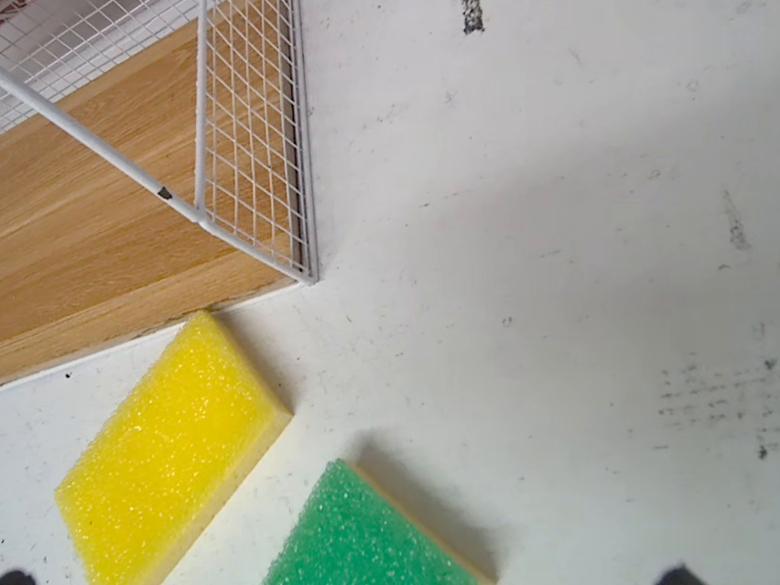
Ignoring the half of the frame that the yellow sponge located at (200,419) is in, which half remains to look at, right or left? Right
If the image were cropped to keep only x >= width / 2, would the yellow sponge be cut out? Yes
